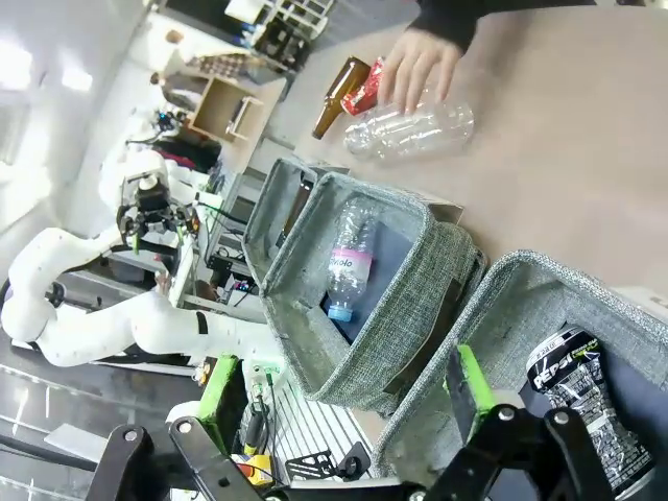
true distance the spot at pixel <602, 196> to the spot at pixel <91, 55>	4514 mm.
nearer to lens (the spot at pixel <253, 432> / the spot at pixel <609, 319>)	The spot at pixel <609, 319>.
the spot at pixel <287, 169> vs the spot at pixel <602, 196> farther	The spot at pixel <287, 169>.
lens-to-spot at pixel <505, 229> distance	358 mm.
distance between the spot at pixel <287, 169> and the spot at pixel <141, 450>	762 mm.
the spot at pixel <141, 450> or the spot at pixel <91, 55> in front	The spot at pixel <141, 450>.
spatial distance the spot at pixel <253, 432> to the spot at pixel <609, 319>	919 mm.
